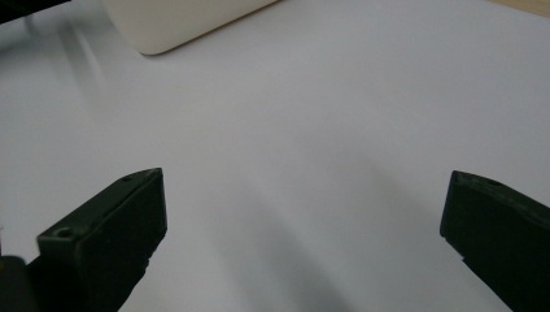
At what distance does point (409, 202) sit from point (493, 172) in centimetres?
6.1

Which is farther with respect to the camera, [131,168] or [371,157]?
[131,168]

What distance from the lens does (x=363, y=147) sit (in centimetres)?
20.9

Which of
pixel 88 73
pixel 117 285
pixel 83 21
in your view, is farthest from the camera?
pixel 83 21

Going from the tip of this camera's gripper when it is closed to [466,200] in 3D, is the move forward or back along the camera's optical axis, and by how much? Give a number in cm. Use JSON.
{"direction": "back", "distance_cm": 3.2}

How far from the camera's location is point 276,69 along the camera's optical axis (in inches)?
11.17

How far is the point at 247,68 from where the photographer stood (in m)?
0.29

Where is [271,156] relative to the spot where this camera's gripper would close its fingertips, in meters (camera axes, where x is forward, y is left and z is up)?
(0.103, 0.011, 0.006)

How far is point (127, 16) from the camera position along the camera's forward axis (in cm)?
28.2

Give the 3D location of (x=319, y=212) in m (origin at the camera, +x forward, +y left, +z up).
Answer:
(0.182, -0.029, -0.037)

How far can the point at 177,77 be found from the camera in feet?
0.98

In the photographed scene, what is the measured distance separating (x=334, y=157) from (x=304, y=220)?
0.175ft

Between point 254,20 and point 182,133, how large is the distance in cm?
19.2

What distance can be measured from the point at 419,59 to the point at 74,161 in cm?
32.6

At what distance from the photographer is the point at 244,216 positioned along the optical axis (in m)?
0.19

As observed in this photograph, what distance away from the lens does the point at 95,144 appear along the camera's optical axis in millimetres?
253

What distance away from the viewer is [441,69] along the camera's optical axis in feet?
0.83

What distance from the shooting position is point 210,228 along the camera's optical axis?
0.19m

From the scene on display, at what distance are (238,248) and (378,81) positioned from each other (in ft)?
0.61

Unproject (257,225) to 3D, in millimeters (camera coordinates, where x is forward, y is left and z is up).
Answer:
(183, 11, -45)

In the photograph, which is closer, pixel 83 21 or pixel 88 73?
pixel 88 73

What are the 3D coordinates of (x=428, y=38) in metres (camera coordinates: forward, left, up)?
(0.284, -0.156, 0.119)

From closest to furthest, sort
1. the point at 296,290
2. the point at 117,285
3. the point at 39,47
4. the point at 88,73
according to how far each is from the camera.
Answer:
1. the point at 117,285
2. the point at 296,290
3. the point at 88,73
4. the point at 39,47

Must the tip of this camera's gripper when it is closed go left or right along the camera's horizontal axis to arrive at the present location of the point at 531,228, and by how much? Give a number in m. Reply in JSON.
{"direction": "right", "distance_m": 0.050}

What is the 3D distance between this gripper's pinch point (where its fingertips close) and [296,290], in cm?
8.1

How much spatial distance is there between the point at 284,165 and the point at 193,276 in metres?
0.09

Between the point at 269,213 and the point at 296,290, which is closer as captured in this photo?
the point at 296,290
